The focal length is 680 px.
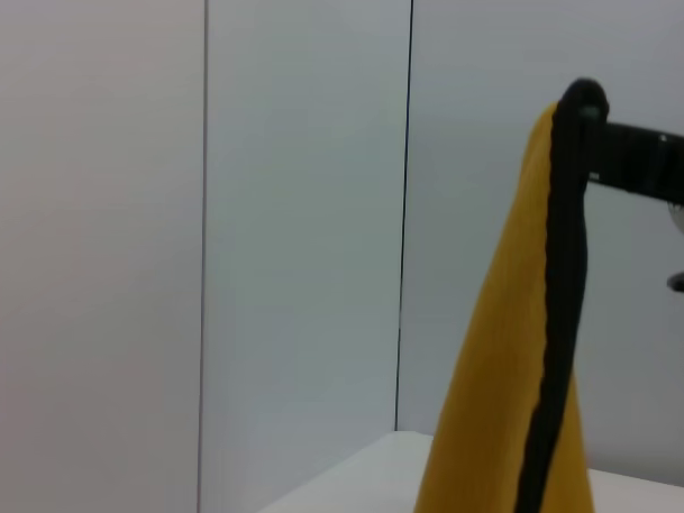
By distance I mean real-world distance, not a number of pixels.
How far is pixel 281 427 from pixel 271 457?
2.9 cm

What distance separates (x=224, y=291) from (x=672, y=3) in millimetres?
584

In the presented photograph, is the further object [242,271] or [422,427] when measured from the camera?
[422,427]

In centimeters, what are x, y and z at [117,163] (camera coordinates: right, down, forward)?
(-14.9, -6.2, 45.5)

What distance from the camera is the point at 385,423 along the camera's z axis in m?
0.86

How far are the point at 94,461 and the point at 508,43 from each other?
0.64 m

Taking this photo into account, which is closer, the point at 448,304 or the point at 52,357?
the point at 52,357

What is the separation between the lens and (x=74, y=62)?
0.42 m

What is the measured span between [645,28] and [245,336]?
55.8 cm

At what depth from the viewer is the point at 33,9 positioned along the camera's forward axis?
0.40 meters

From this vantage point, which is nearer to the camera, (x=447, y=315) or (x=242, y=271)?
(x=242, y=271)

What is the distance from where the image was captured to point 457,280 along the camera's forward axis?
33.77 inches

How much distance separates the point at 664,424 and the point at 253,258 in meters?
0.52

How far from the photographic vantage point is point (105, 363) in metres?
0.47

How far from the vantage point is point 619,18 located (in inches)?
30.55

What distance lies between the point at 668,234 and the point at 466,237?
0.731ft

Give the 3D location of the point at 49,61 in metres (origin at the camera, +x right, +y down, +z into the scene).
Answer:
(-0.173, -0.116, 0.409)

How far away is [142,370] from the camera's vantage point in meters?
0.49

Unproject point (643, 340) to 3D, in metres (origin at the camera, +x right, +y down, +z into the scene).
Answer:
(0.342, 0.096, 0.790)

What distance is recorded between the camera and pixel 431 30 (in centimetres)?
84.3

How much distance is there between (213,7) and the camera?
1.677 ft
